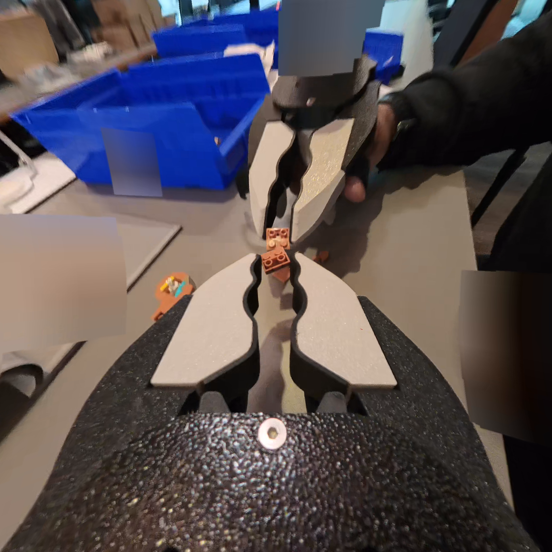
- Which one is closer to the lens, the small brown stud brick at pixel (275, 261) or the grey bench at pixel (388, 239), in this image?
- The small brown stud brick
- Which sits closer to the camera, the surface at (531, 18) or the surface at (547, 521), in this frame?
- The surface at (547, 521)
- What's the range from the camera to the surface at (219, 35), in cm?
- Roughly 48.1 cm
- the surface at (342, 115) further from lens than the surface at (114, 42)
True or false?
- False
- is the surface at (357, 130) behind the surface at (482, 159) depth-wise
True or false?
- False
